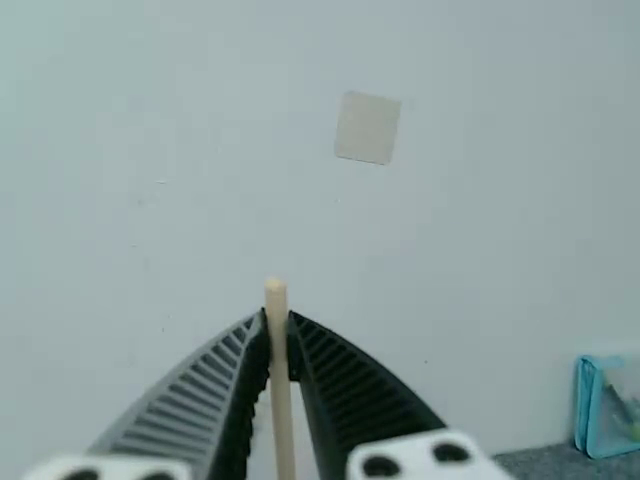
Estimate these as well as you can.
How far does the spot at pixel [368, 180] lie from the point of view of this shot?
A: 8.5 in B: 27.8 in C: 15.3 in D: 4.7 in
C
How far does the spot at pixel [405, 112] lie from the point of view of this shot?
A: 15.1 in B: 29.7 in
A
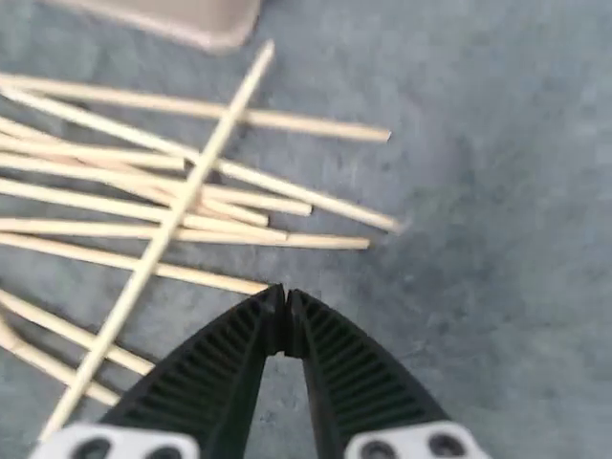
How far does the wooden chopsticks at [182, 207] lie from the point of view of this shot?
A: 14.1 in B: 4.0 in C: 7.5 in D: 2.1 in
C
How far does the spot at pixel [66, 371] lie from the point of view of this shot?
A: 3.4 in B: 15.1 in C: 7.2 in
C
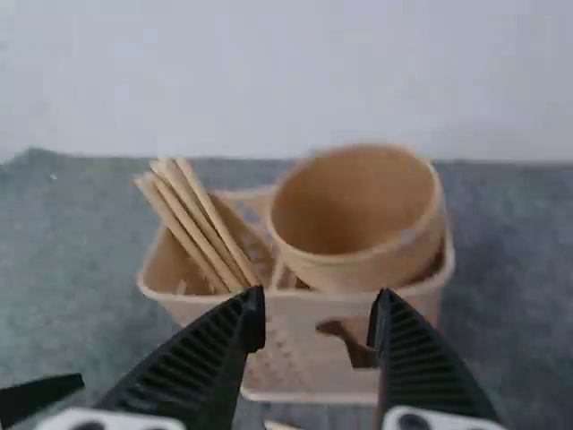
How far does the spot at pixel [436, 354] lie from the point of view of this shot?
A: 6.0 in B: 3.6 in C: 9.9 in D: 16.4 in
B
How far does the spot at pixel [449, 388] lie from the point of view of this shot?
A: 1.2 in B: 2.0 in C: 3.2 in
C
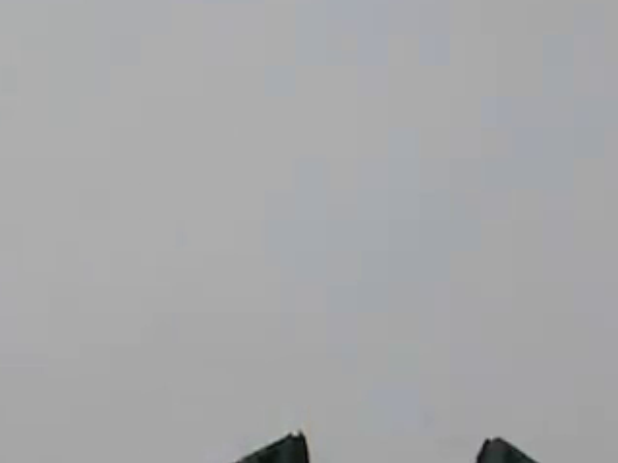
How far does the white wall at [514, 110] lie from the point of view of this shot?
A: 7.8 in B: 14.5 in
B
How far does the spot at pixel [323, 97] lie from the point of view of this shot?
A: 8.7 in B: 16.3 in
B
